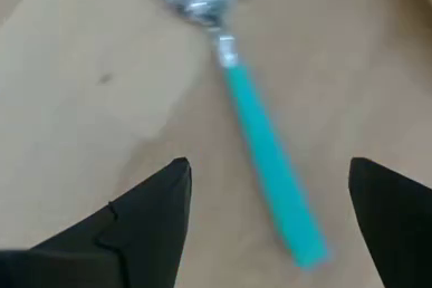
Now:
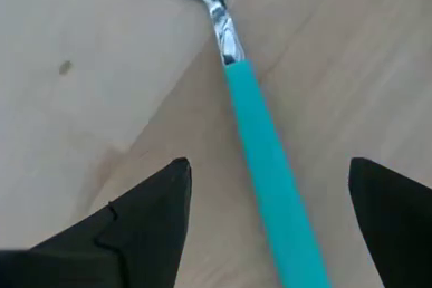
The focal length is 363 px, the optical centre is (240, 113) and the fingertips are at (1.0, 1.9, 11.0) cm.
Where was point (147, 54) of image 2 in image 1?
[166, 65]
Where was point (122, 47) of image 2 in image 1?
[147, 62]
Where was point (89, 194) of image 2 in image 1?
[127, 174]
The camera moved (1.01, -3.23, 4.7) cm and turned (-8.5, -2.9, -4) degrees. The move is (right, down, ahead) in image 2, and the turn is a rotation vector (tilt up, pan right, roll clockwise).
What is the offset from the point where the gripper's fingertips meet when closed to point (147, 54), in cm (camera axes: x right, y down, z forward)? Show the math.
Match in image 1: (166, 65)
Lens distortion: small
Without the rotation = (166, 65) rotated by (8.5, 2.9, 4) degrees = (188, 5)
Shift in y = 5 - 54 = -49 px
Pixels from centre = 5 - 113 = -108 px
Depth = (focal length · move down - pixels from centre · move ahead) / shift = (363 · (-3.23) - (-108) · 4.7) / (-49) = (-1172.49 - (-507.6)) / (-49) = -664.89 / (-49) = 13.6 cm
Right of the camera = (x - centre x) · depth / focal length = (147 - 240) · 13.6 / 363 = -3.5 cm
Down from the camera = (y - centre y) · depth / focal length = (54 - 113) · 13.6 / 363 = -2.2 cm
From the fingertips = (right, down, depth) - fingertips = (-3.5, -2.2, 13.6) - (1.0, 1.9, 11.0) = (-4.5, -4.1, 2.6) cm
Between the fingers? no
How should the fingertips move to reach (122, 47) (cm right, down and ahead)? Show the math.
Match in image 1: (147, 62)
Lens distortion: small
Without the rotation = (147, 62) rotated by (8.5, 2.9, 4) degrees = (169, 0)
Shift in x = 169 - 122 = 47 px
Pixels from centre = 169 - 240 = -71 px
Depth = (focal length · move right - pixels from centre · move ahead) / shift = (363 · 1.01 - (-71) · 4.7) / 47 = (366.63 - (-333.7)) / 47 = 700.33 / 47 = 14.9 cm
Right of the camera = (x - centre x) · depth / focal length = (122 - 240) · 14.9 / 363 = -4.8 cm
Down from the camera = (y - centre y) · depth / focal length = (47 - 113) · 14.9 / 363 = -2.7 cm
From the fingertips = (right, down, depth) - fingertips = (-4.8, -2.7, 14.9) - (1.0, 1.9, 11.0) = (-5.8, -4.6, 3.9) cm
Between the fingers? no
